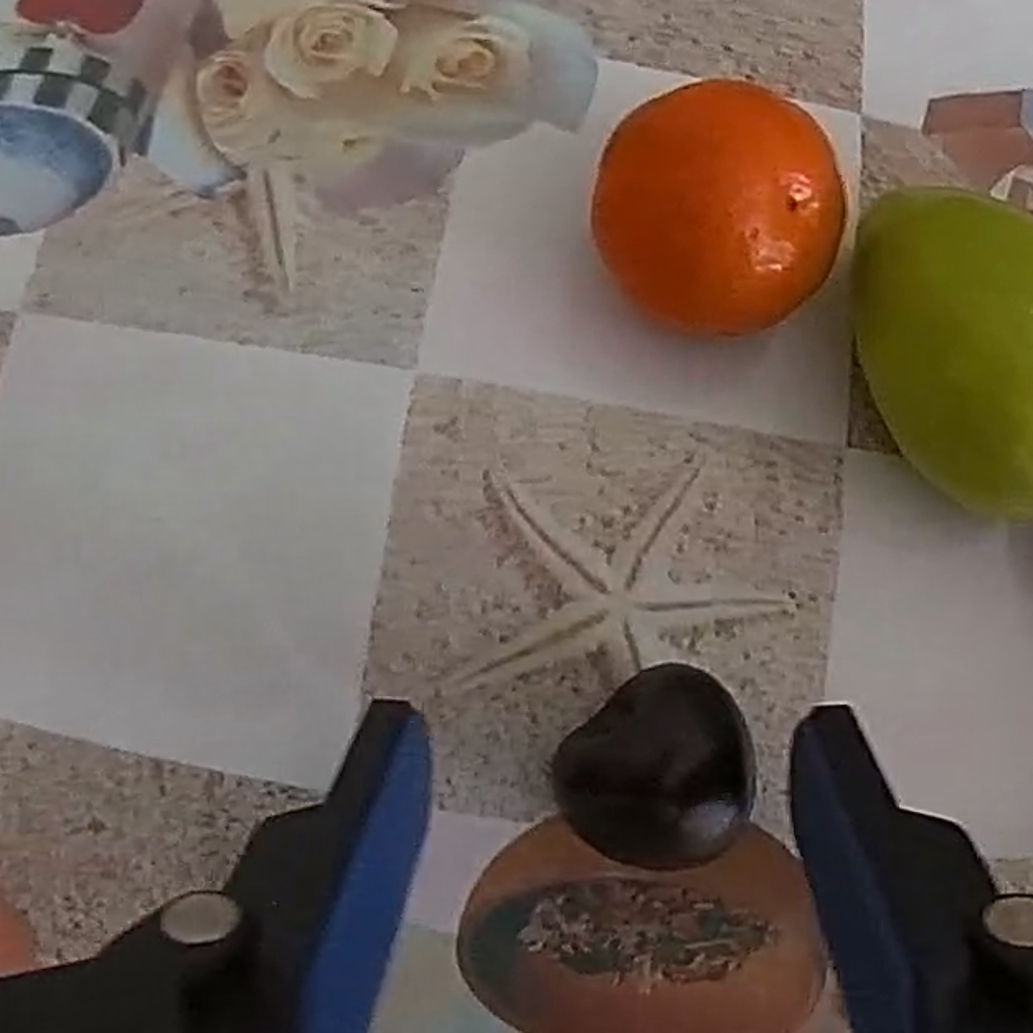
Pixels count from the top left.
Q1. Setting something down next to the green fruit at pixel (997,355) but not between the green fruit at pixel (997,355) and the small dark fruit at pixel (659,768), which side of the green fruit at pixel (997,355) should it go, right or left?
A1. Right.

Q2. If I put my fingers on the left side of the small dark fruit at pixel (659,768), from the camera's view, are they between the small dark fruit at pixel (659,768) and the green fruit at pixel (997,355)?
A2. No.

